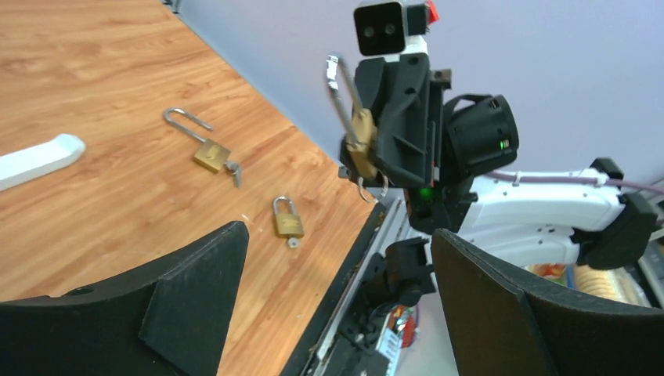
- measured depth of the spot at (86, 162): 446 mm
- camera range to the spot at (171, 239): 453 mm
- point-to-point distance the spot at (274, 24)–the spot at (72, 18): 372 mm
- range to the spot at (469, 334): 104 mm
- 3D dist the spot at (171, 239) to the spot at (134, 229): 46 mm
